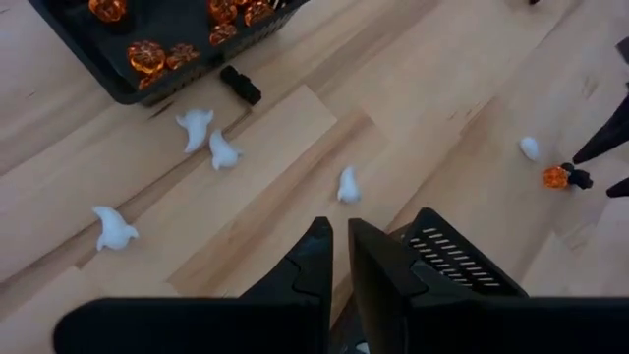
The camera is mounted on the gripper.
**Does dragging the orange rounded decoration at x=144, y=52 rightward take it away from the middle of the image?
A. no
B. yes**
A. no

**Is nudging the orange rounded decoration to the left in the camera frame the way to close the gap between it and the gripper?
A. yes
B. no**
B. no

